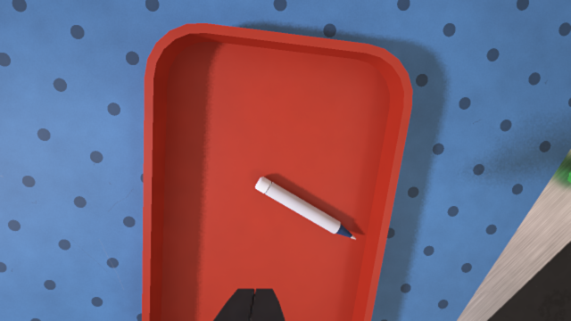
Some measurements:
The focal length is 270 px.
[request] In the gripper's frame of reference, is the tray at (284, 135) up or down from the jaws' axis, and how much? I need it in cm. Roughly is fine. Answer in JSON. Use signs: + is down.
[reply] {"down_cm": -6}
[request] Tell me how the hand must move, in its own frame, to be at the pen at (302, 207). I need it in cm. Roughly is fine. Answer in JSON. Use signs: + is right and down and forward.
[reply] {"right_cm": 3, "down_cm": 0, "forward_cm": 9}
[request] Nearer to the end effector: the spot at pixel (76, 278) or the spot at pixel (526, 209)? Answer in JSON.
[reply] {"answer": "spot at pixel (76, 278)"}
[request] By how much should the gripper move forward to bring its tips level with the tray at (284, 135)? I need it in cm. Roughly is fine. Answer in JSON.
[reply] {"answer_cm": 10}
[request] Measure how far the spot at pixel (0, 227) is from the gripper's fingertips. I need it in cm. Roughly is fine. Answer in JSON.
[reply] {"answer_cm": 23}
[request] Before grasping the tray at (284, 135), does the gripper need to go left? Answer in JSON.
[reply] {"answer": false}
